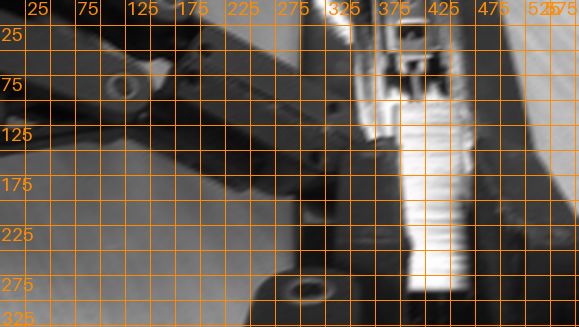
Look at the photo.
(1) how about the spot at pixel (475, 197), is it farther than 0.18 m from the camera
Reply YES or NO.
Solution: NO.
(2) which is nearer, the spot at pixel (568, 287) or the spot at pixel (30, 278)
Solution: The spot at pixel (568, 287).
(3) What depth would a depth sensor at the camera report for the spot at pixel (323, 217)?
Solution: 0.126 m.
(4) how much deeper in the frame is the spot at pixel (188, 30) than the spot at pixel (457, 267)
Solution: 0.032 m.
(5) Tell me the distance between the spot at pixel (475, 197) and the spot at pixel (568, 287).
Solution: 0.023 m.
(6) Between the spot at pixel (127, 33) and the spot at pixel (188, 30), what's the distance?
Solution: 0.012 m.
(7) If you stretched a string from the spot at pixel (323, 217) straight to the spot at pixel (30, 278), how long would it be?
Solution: 0.076 m.
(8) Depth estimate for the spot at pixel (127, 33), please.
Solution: 0.124 m.
